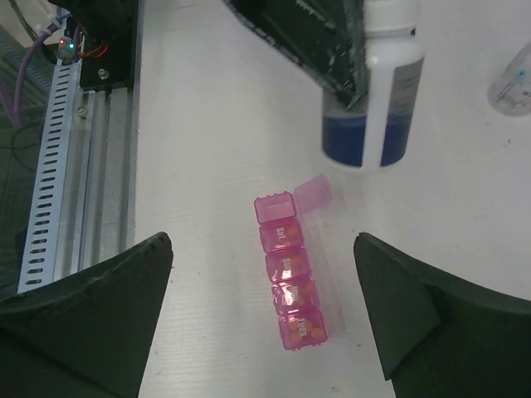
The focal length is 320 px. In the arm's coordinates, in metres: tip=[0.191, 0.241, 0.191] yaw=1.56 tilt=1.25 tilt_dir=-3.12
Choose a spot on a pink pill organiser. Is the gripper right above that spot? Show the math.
Pink pill organiser: at (295, 296)
Spot straight below the gripper: (280, 281)
Offset right in the picture ≈ 0.013 m
Offset up in the picture ≈ -0.013 m
Picture right, in the arm's axes = (cos(yaw), sin(yaw)) = (cos(1.56), sin(1.56)) = (0.011, 1.000)
Picture up, in the arm's axes = (-sin(yaw), cos(yaw)) = (-1.000, 0.011)
Move = offset right × picture right + offset up × picture up = 0.013 × (0.011, 1.000) + (-0.013) × (-1.000, 0.011) = (0.013, 0.013) m
Target = tip + move = (0.191, 0.241) + (0.013, 0.013) = (0.204, 0.254) m
Length of the move = √(0.013² + 0.013²) = 0.018 m
Lined up (within 0.02 m)? 0.018 < 0.02, so yes
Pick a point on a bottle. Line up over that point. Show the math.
Bottle: at (366, 136)
Spot straight below the gripper: (280, 281)
Offset right in the picture ≈ 0.053 m
Offset up in the picture ≈ 0.056 m
Picture right, in the arm's axes = (cos(yaw), sin(yaw)) = (cos(1.56), sin(1.56)) = (0.011, 1.000)
Picture up, in the arm's axes = (-sin(yaw), cos(yaw)) = (-1.000, 0.011)
Move = offset right × picture right + offset up × picture up = 0.053 × (0.011, 1.000) + 0.056 × (-1.000, 0.011) = (-0.055, 0.054) m
Target = tip + move = (0.191, 0.241) + (-0.055, 0.054) = (0.136, 0.295) m
Length of the move = √((-0.055)² + 0.054²) = 0.077 m
Lined up already (within 0.02 m)? 0.077 ≥ 0.02, so no
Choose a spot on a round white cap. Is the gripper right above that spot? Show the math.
Round white cap: at (386, 16)
Spot straight below the gripper: (280, 281)
Offset right in the picture ≈ 0.057 m
Offset up in the picture ≈ 0.089 m
Picture right, in the arm's axes = (cos(yaw), sin(yaw)) = (cos(1.56), sin(1.56)) = (0.011, 1.000)
Picture up, in the arm's axes = (-sin(yaw), cos(yaw)) = (-1.000, 0.011)
Move = offset right × picture right + offset up × picture up = 0.057 × (0.011, 1.000) + 0.089 × (-1.000, 0.011) = (-0.088, 0.058) m
Target = tip + move = (0.191, 0.241) + (-0.088, 0.058) = (0.103, 0.299) m
Length of the move = √((-0.088)² + 0.058²) = 0.105 m
Lined up (within 0.02 m)? 0.105 ≥ 0.02, so no
